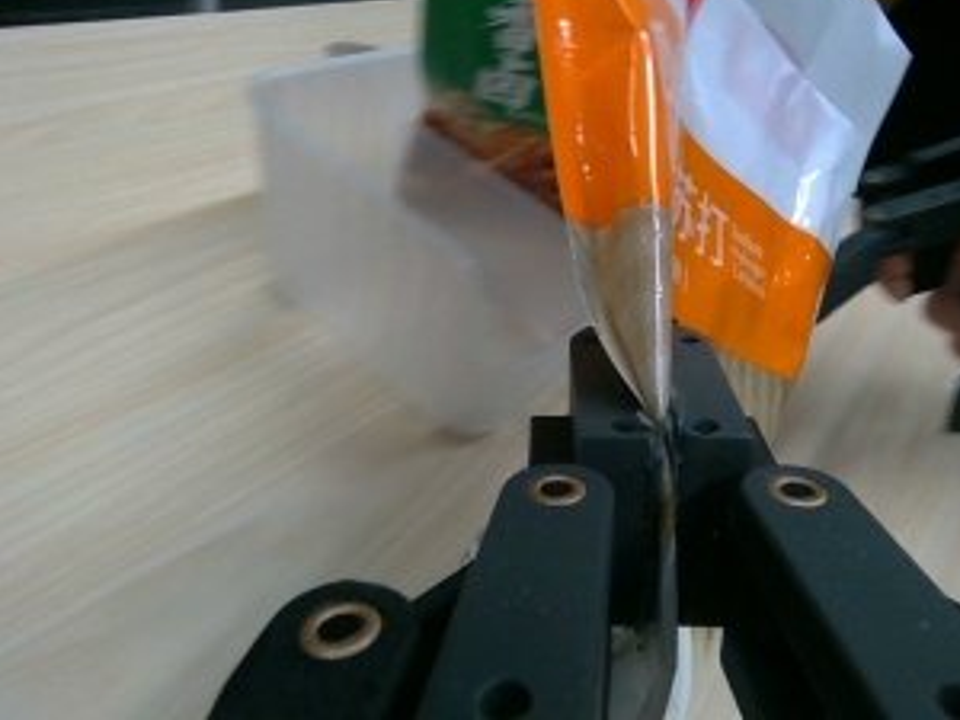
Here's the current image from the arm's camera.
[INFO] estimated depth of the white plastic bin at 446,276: 0.221m
